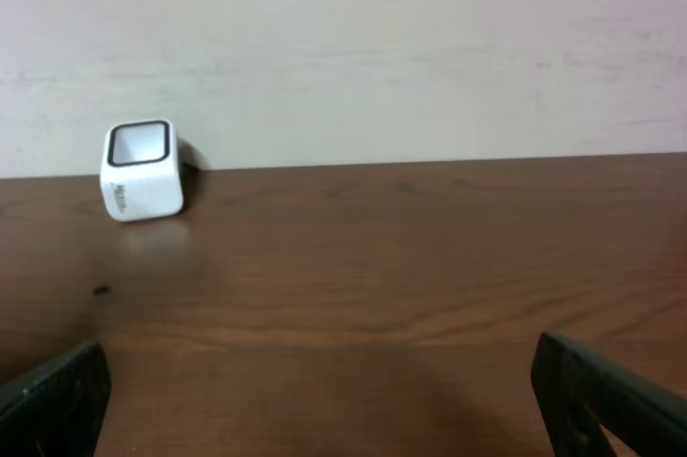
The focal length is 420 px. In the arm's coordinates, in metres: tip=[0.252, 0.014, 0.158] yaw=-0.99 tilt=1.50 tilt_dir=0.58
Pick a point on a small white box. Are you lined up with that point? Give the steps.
Small white box: pixel (142, 166)
Where the gripper would land if lowered vertically: below the picture
Offset right in the picture ~ -0.199 m
Offset up in the picture ~ 0.376 m
Picture right, in the arm's axes = (cos(yaw), sin(yaw)) = (cos(-0.99), sin(-0.99)) = (0.549, -0.836)
Picture up, in the arm's axes = (-sin(yaw), cos(yaw)) = (0.836, 0.549)
Move = offset right * picture right + offset up * picture up = -0.199 * (0.549, -0.836) + 0.376 * (0.836, 0.549) = (0.205, 0.373) m
Goal = tip + move = (0.252, 0.014) + (0.205, 0.373) = (0.457, 0.387) m
Length of the move = sqrt(0.205**2 + 0.373**2) = 0.426 m
Lined up (within 0.02 m)? 0.426 >= 0.02, so no
